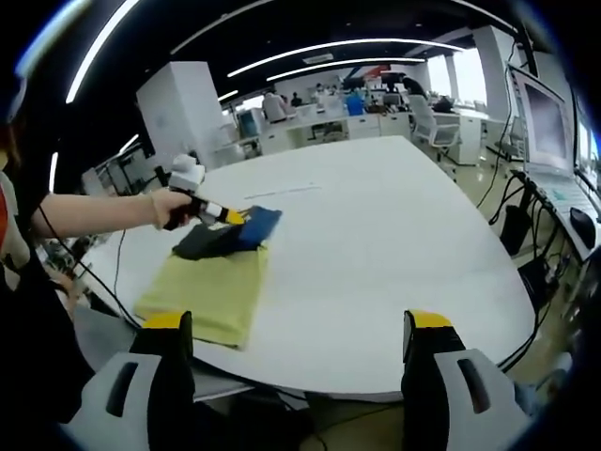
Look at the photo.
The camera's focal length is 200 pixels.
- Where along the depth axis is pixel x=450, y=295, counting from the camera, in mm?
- Approximately 229 millimeters.
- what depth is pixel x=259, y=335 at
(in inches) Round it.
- It's 11 inches away.
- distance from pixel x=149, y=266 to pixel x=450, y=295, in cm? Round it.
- It's about 79 centimeters.
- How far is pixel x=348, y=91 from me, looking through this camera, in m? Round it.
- I'd estimate 4.88 meters.
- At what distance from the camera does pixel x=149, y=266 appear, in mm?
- Estimated at 528 millimeters.
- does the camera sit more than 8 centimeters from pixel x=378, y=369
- yes
